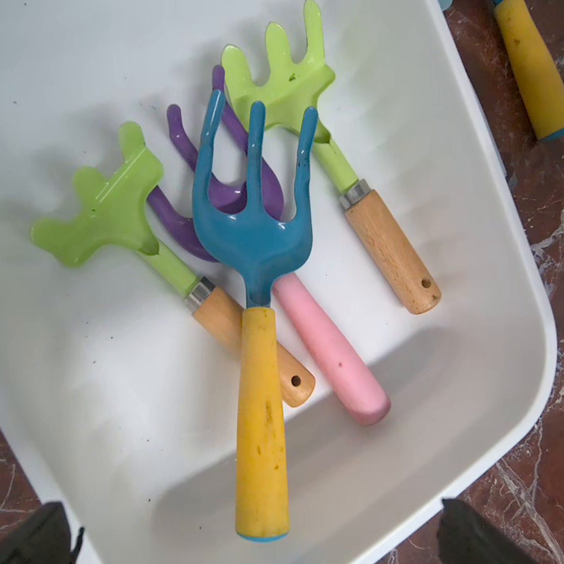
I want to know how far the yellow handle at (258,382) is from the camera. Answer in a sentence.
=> The camera is separated from the yellow handle at (258,382) by 18.3 centimeters.
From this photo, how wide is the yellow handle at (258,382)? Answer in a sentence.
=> The real-world width of the yellow handle at (258,382) is close to 2.3 centimeters.
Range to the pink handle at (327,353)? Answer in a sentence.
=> Judging by eye, the pink handle at (327,353) is 21.8 centimeters from the camera.
